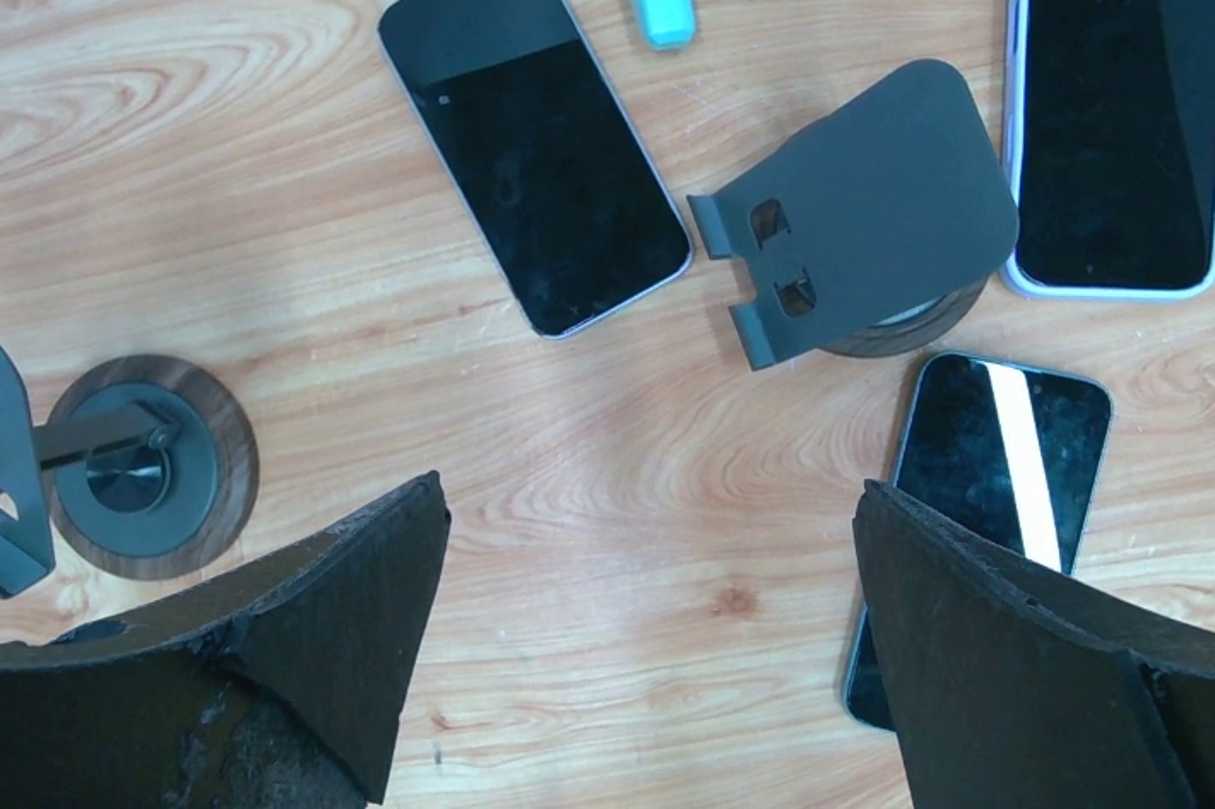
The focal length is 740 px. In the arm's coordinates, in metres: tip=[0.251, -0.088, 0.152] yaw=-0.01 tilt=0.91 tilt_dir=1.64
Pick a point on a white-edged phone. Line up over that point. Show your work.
White-edged phone: pixel (1120, 52)
Going straight down, the gripper lands at: (686, 456)
Gap right in the image ~ 0.156 m
Gap up in the image ~ 0.150 m
Image right, in the arm's axes = (cos(yaw), sin(yaw)) = (cos(-0.01), sin(-0.01)) = (1.000, -0.010)
Image up, in the arm's axes = (-sin(yaw), cos(yaw)) = (0.010, 1.000)
Move = gap right * image right + gap up * image up = 0.156 * (1.000, -0.010) + 0.150 * (0.010, 1.000) = (0.158, 0.148) m
Target = tip + move = (0.251, -0.088) + (0.158, 0.148) = (0.409, 0.060) m
Distance to move = sqrt(0.158**2 + 0.148**2) = 0.216 m
Lined up already (within 0.02 m)? 0.216 >= 0.02, so no
